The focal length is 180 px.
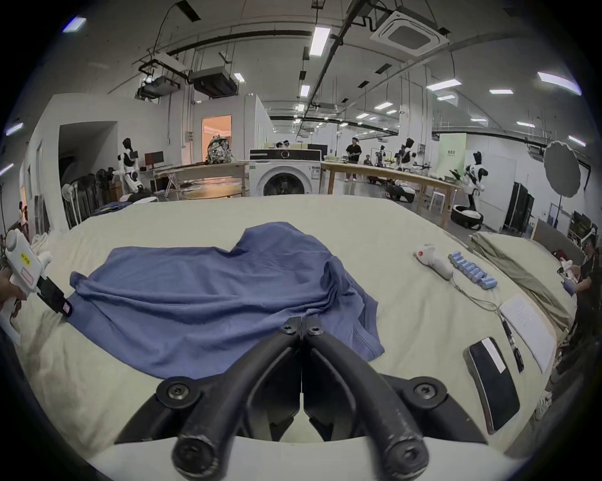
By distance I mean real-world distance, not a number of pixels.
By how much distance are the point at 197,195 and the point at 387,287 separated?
1.841m

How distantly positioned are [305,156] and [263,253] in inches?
47.37

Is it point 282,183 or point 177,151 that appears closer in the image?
point 282,183

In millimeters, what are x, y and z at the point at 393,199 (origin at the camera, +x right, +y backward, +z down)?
(2217, -3859, -976)

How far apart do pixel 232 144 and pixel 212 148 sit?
487.7cm

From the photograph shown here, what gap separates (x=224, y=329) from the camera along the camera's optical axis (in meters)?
0.221

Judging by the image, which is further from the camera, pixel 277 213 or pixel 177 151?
pixel 177 151

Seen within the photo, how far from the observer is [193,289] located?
0.926ft

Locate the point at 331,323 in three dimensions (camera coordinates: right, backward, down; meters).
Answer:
(0.042, -0.228, 0.114)

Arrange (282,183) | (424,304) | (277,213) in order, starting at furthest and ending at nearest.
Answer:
(282,183) > (277,213) > (424,304)

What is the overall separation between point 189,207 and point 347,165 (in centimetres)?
124.4

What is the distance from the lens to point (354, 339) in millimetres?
204

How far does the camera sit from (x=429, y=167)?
11.087 feet

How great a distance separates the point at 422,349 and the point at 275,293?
25.0 centimetres

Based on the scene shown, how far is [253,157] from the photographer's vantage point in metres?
1.305

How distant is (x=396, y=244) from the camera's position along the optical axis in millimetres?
470

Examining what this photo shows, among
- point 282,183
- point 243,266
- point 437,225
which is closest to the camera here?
point 243,266

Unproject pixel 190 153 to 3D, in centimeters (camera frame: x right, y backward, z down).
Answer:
(-391.9, -505.9, -307.5)

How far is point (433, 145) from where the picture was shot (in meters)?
4.633

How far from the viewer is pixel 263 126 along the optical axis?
6.518 meters

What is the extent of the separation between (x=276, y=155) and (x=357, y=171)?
2.291 ft

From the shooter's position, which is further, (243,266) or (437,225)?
(437,225)

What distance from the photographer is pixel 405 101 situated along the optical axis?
4399 mm
